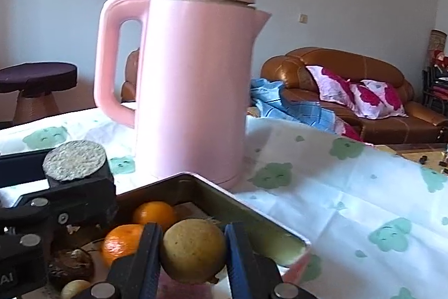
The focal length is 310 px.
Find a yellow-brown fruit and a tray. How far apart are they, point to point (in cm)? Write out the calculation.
Yellow-brown fruit: at (193, 251), depth ≈ 10.2 cm
Tray: at (238, 208), depth ≈ 26.6 cm
Gap across the image ≈ 4.3 cm
Depth gap = 26.6 - 10.2 = 16.4 cm
Straight-line distance = √(gap across the image² + depth gap²) = √(4.3² + 16.4²) = 17.0 cm
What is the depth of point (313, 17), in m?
2.65
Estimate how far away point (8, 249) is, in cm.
8.2
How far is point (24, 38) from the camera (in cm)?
200.3
